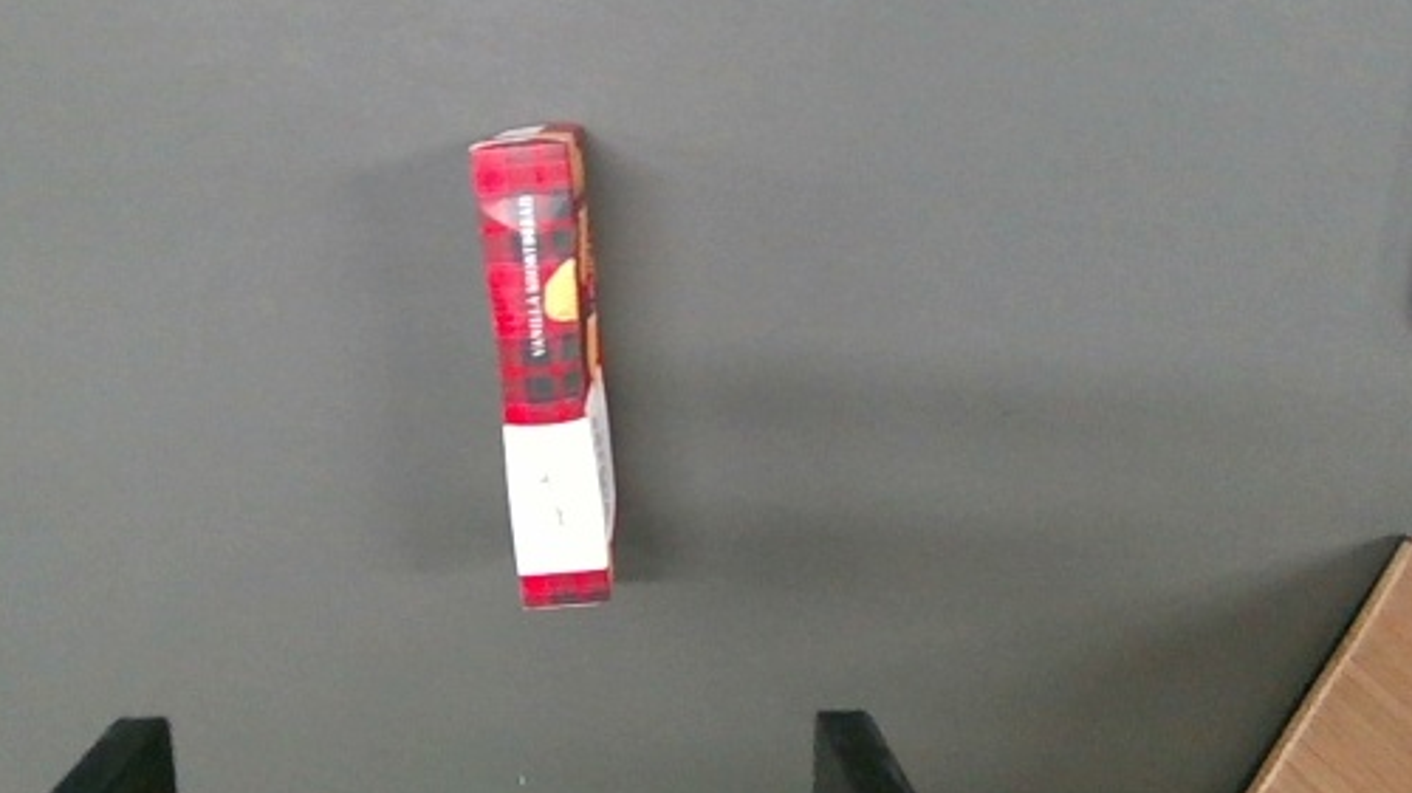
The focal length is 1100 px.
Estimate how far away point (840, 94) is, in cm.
53.5
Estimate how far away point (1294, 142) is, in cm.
53.0
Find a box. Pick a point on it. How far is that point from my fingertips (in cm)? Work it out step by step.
Where the fingertips would meet: at (485, 721), depth ≈ 16.3 cm
Box: at (523, 170), depth ≈ 44.9 cm
Ahead = object depth - fingertip depth = 44.9 - 16.3 = 28.6 cm
Right of the fingertips ≈ -0.6 cm
Down from the fingertips ≈ -13.4 cm
Straight-line distance = √(ahead² + right² + down²) = √(28.6² + (-0.6)² + (-13.4)²) = 31.6 cm
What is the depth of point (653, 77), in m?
0.538
